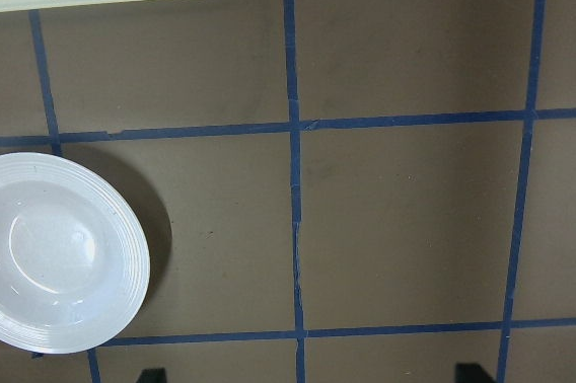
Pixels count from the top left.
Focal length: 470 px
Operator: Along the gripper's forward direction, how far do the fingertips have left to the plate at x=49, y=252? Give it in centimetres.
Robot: 34.6 cm
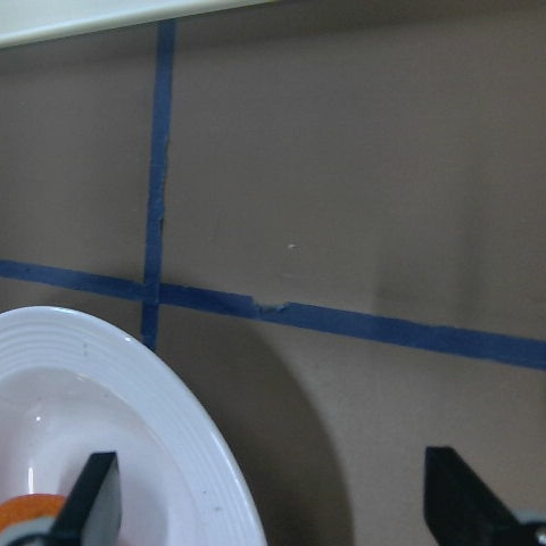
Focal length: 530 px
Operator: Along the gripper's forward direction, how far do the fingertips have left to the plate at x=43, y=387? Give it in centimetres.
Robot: 9.9 cm
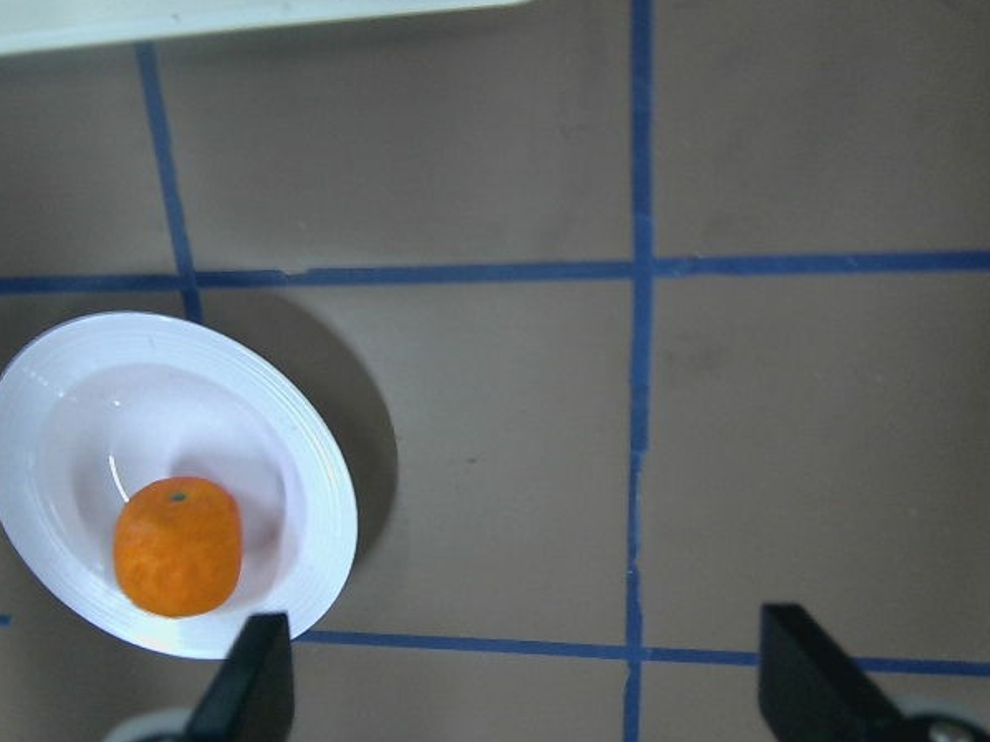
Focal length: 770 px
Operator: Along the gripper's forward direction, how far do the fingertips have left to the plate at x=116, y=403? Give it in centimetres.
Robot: 27.9 cm
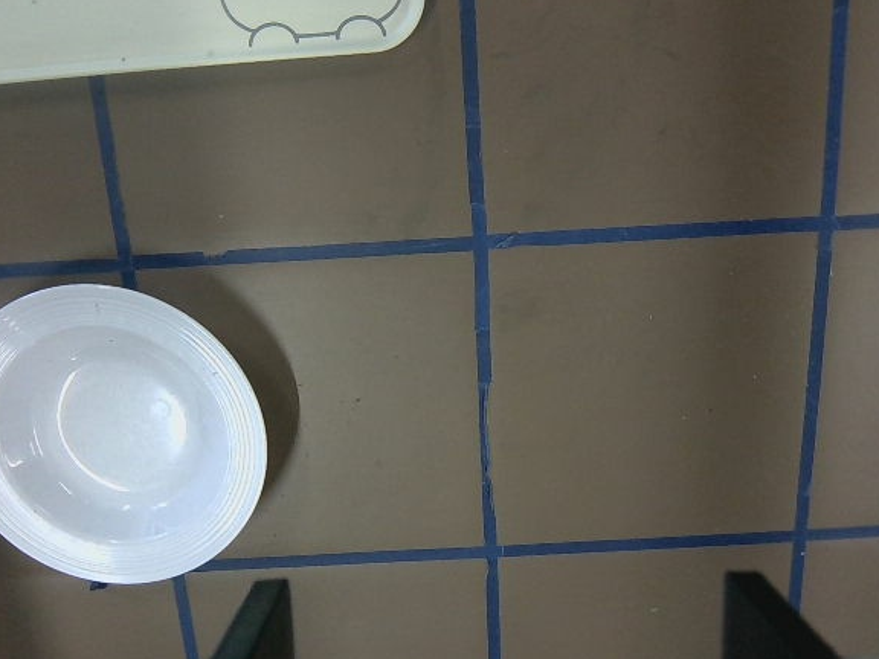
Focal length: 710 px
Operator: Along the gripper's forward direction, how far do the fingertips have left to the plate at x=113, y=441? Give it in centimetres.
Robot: 35.1 cm
